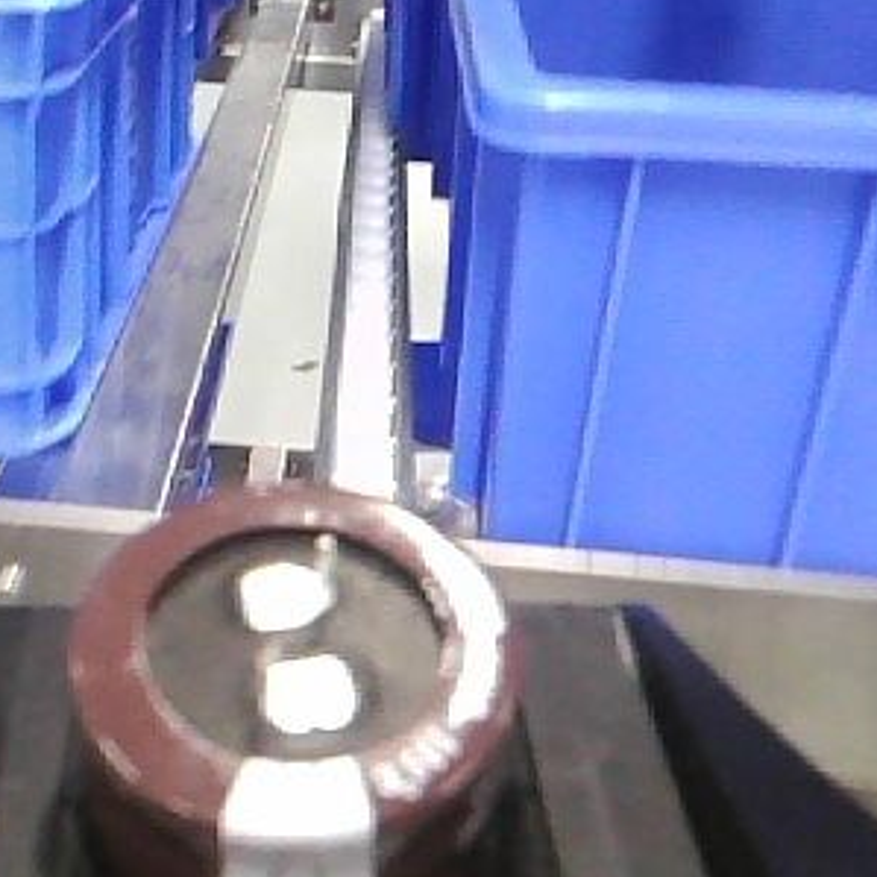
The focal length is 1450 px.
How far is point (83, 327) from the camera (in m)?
0.528
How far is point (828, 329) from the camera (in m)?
0.410
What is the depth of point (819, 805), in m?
0.084
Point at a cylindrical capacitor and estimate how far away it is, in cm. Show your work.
Location: (291, 673)
Edge pixels: (89, 777), (500, 777)
Span in pixels = 500 − 89 = 411 px
Real span ≈ 2.5 cm
Depth = focal length × real span / span in pixels = 1450 × 2.5 / 411 = 8.8 cm
